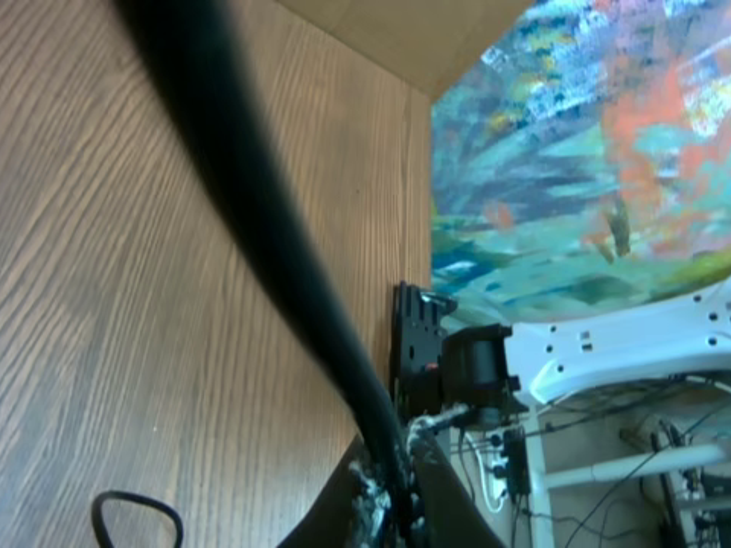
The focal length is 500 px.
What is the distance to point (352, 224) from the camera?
0.63m

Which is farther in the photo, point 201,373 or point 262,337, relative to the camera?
point 262,337

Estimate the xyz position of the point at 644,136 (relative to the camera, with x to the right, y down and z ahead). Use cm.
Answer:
(53.6, -26.5, 90.7)

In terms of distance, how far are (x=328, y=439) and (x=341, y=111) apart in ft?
1.49

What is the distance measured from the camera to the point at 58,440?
1.249 ft

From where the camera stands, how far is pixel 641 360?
0.36 metres

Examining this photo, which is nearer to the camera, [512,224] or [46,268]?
[46,268]

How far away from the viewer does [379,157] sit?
720 mm

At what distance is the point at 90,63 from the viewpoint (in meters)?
0.53

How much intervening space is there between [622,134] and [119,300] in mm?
891

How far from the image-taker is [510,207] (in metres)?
1.12

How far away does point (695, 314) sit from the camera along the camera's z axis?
1.149ft

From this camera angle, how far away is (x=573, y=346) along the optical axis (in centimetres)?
38.9

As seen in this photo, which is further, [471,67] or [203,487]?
[471,67]

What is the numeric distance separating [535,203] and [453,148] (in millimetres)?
256

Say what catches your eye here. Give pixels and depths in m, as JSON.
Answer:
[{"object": "painted panel", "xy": [675, 152], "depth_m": 0.933}]

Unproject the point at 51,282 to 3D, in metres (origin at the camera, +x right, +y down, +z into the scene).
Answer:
(-0.257, 0.007, 0.424)

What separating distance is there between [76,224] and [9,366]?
0.434ft
